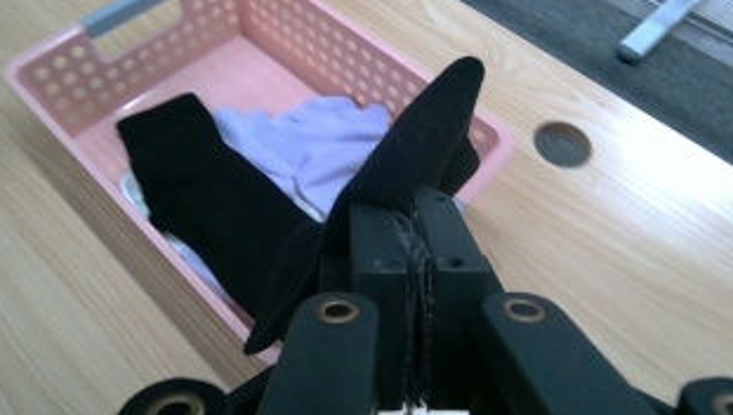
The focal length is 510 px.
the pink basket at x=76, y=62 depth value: 15 inches
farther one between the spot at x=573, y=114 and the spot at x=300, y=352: the spot at x=573, y=114
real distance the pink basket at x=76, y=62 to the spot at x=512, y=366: 16 inches
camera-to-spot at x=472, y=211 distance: 16 inches
